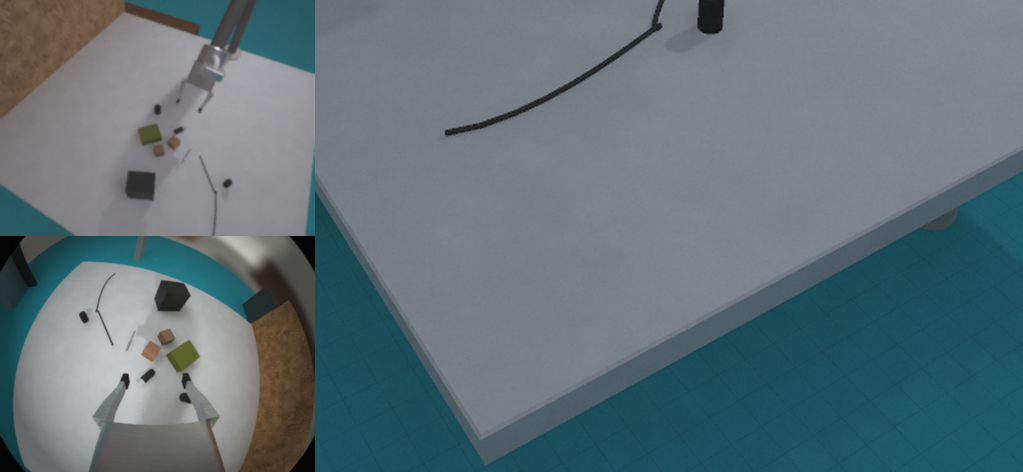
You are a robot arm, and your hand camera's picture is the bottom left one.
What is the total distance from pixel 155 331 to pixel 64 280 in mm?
450

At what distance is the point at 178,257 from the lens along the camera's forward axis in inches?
71.88

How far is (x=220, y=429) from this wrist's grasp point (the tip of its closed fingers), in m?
0.345

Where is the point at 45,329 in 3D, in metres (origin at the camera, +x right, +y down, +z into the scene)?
(-0.343, -0.075, 0.207)

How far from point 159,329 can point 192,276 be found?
2.054 m

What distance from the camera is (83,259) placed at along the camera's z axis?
1155mm

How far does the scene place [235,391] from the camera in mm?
324

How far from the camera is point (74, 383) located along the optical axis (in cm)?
20.5

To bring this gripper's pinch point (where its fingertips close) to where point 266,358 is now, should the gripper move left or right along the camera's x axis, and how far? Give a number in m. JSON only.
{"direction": "right", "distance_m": 0.583}

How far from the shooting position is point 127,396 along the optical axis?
235mm

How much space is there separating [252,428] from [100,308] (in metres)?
0.817

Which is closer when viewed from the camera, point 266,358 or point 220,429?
point 220,429

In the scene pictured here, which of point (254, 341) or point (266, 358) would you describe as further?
point (254, 341)

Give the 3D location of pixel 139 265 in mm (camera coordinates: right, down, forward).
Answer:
(-285, -1447, 1369)

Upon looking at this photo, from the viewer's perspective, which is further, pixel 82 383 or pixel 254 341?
pixel 254 341

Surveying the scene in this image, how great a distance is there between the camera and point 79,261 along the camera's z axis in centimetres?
111.7

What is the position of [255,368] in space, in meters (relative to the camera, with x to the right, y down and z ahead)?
(0.496, 0.074, 0.402)

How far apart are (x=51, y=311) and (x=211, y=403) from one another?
59.5cm

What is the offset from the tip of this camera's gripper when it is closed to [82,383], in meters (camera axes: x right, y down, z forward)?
(-0.176, 0.040, 0.078)

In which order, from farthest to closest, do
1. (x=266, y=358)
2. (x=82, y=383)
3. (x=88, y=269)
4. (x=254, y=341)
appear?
(x=254, y=341) > (x=266, y=358) > (x=88, y=269) > (x=82, y=383)

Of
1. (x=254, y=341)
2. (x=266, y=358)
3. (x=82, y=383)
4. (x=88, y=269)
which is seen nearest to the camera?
(x=82, y=383)

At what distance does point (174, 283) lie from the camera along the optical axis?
267 mm

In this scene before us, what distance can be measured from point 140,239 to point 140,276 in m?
1.566

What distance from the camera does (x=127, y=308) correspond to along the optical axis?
296 millimetres

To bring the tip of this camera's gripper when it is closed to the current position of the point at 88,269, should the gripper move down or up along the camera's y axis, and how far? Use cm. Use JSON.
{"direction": "up", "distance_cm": 39.2}

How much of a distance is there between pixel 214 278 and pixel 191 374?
2.798m

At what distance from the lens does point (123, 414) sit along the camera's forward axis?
0.721 ft
